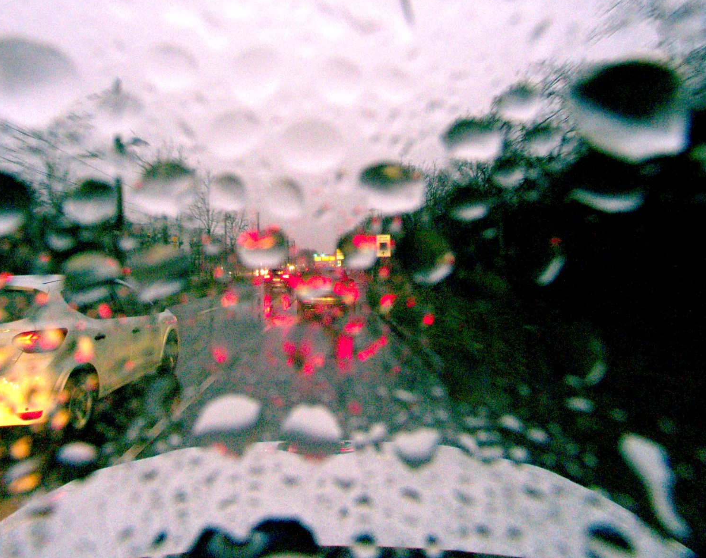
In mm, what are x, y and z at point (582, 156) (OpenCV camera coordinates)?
(5570, -2979, 11829)

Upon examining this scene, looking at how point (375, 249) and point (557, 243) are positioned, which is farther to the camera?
point (375, 249)

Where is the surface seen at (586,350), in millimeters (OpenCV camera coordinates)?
(3452, 1039, 7294)

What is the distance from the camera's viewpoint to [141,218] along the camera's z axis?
86.9 ft

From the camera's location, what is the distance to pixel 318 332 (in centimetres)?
1368

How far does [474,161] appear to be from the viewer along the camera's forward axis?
15.9 metres

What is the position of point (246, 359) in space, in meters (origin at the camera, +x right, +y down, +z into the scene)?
(-1.83, 1.35, 7.78)

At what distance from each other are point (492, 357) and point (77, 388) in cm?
590

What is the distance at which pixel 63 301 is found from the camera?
3.72 metres

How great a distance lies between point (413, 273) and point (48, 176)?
27957mm

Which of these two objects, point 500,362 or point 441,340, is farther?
point 441,340

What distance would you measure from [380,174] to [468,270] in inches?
675

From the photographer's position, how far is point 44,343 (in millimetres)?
3529

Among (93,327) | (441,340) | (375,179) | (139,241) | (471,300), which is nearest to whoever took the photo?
(93,327)

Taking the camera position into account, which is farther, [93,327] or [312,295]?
[312,295]

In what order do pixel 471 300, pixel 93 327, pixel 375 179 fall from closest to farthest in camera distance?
pixel 93 327 → pixel 471 300 → pixel 375 179

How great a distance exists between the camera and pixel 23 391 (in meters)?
3.24

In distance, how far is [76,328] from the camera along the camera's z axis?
4076mm

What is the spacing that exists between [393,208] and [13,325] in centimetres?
3386

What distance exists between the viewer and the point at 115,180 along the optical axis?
15.8 m

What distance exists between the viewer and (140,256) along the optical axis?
87.1 feet

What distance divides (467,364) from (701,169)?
21.9ft

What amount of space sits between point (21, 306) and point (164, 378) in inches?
106
